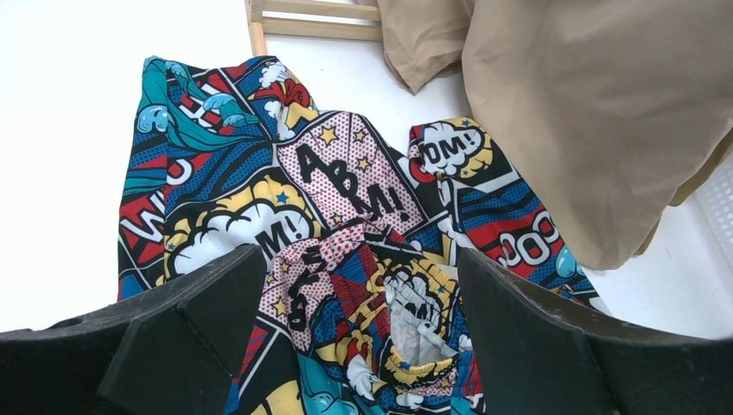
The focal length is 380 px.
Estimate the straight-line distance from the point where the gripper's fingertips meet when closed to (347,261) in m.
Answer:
0.15

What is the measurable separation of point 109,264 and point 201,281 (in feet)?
0.81

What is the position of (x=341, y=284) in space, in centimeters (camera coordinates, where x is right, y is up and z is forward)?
(-2.4, -5.8, 30.2)

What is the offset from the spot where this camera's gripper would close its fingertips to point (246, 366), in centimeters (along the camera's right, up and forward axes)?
(-8.1, -9.0, 10.7)

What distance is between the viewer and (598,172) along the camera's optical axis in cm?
40.2

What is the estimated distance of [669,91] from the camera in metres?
0.31

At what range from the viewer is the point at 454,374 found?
282 millimetres

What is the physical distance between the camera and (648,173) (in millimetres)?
354

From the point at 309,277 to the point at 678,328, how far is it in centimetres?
44.8

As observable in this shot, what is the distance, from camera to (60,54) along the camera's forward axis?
0.35 metres

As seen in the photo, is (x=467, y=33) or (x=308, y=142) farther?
(x=467, y=33)

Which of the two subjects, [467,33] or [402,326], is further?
[467,33]

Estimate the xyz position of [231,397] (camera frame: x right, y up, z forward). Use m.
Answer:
(-0.097, -0.128, 0.256)

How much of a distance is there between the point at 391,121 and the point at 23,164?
1.129 ft

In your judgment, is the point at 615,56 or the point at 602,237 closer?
the point at 615,56

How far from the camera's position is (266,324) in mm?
272

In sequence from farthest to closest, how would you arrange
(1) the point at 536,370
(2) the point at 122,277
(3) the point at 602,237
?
1. (3) the point at 602,237
2. (2) the point at 122,277
3. (1) the point at 536,370

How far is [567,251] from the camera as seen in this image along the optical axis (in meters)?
0.40

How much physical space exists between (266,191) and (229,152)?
2.19 inches

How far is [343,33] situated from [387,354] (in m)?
0.39

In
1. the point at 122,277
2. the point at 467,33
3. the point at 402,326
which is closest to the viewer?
the point at 122,277

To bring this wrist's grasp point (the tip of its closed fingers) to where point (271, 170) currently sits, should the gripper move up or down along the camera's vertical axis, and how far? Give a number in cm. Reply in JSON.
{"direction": "up", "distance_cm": 5.4}

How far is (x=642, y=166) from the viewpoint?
0.36 meters

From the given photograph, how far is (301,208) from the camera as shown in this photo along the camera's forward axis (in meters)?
0.34

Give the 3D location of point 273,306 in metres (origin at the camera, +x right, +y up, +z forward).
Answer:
(-0.073, -0.070, 0.279)

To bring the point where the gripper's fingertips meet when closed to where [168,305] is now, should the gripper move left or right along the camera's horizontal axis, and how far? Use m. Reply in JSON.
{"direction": "left", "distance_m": 0.041}

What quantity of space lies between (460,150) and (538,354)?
36.3 cm
